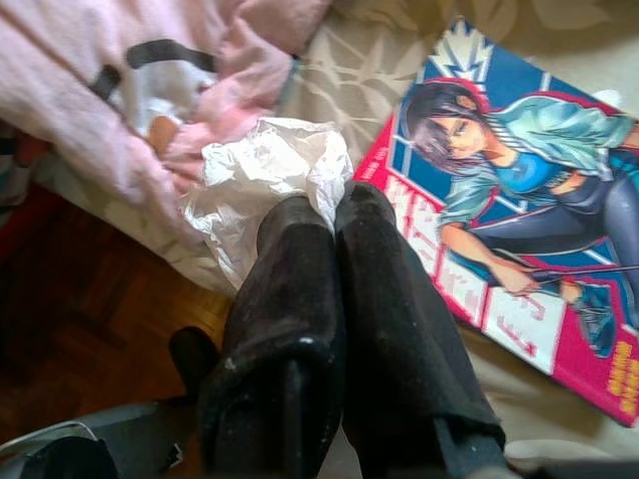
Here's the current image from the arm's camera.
<question>From where this photo was taken, how far away is the crumpled white paper at 264,164? (Unit: centimeters) Tell me briefly.</question>
<answer>Somewhere near 9.8 cm.</answer>
<question>I want to know how far the colourful magazine at 520,230 is from the camera. (Unit: centimeters) Tell me briefly.</question>
<answer>Looks like 23.4 cm.</answer>
<question>Is point 596,52 nearer the camera than point 48,16 is? Reply YES or NO.</question>
<answer>NO</answer>
<question>Where along the depth axis is point 340,99, counting from the camera? (Unit: centimeters) Tell me briefly.</question>
<answer>25.4 cm or so.</answer>
<question>Tell me if point 3,115 is beyond 9 cm from the camera. Reply YES or NO.</question>
<answer>YES</answer>
<question>Report the depth value at point 573,260. (Unit: centimeters) Tell me briefly.</question>
<answer>It's 23.1 cm away.</answer>
